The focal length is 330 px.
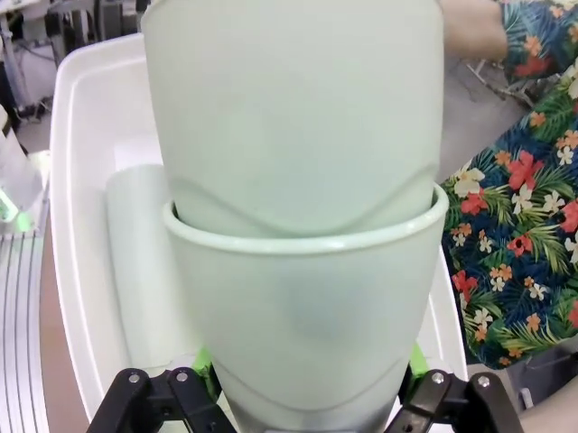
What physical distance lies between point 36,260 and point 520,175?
2.972ft

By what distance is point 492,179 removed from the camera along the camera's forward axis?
43.4 cm

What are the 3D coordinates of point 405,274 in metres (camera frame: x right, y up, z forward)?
(0.025, -0.010, 0.065)

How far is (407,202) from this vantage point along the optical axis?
0.202ft

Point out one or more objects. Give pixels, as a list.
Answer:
- basket [68, 180]

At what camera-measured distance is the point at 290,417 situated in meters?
0.082

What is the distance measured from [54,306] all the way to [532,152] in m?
0.715

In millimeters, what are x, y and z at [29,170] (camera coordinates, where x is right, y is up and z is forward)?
(-622, 138, 629)

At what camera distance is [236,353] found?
77mm

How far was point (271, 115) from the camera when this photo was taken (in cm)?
5.0

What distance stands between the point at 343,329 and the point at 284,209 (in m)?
0.029

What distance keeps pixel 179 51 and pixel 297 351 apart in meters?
0.065

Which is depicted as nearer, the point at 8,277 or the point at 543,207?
the point at 543,207

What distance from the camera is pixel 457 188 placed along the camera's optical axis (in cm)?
50.2

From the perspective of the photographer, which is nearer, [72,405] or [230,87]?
[230,87]

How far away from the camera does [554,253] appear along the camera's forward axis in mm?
333

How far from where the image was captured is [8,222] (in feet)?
1.943
